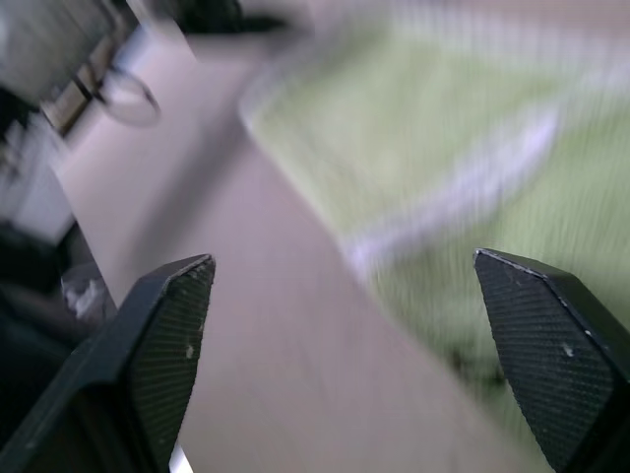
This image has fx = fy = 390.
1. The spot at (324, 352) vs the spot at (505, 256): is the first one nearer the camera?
No
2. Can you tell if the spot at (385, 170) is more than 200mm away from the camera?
No
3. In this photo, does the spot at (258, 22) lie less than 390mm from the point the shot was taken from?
Yes
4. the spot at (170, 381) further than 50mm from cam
Yes
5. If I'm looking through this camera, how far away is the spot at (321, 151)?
It's roughly 206mm from the lens.
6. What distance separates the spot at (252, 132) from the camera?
About 257mm from the camera.
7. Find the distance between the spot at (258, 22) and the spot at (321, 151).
That's roughly 109mm.
